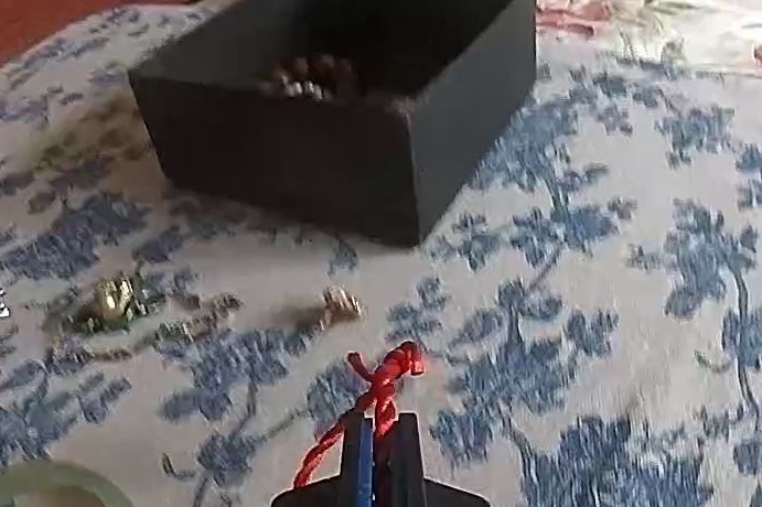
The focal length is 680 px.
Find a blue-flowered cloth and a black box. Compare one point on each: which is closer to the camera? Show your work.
Blue-flowered cloth: at (760, 352), depth: about 18.8 cm
Black box: at (436, 39), depth: about 31.0 cm
Depths: 18.8 < 31.0
Closer: blue-flowered cloth
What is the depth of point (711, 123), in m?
0.28
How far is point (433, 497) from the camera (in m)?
0.10
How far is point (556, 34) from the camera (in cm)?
101.7
